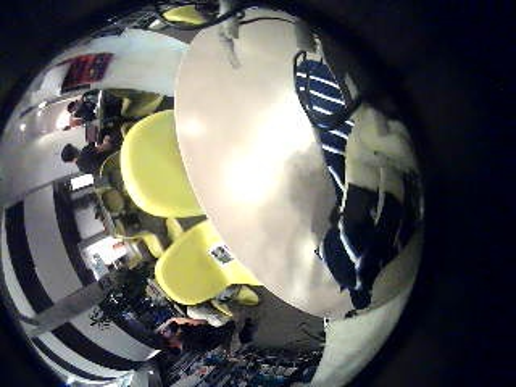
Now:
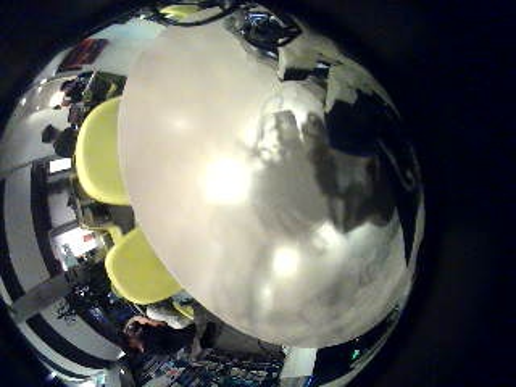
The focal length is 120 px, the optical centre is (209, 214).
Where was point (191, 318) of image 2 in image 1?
[230, 315]
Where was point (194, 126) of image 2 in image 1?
[282, 162]
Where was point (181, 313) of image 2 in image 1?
[221, 311]
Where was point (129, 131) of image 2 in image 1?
[203, 154]
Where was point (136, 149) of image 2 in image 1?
[217, 172]
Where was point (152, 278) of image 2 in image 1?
[199, 279]
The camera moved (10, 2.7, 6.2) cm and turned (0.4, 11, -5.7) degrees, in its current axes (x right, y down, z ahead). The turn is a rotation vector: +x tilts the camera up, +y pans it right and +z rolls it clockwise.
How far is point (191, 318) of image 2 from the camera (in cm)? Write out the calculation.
Match in image 1: (230, 315)
Lens distortion: too large to triangulate
Depth by eye ≈ 96.7 cm
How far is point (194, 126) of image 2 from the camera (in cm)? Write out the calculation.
Match in image 1: (282, 162)
Lens distortion: too large to triangulate
Depth by eye ≈ 10.9 cm
